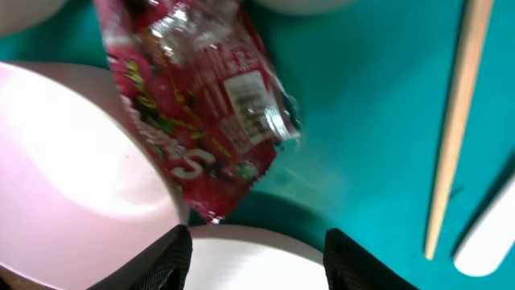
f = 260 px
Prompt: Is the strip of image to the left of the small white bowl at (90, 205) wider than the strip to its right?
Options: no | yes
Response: no

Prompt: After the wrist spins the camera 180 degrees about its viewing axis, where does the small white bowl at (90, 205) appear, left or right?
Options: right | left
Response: right

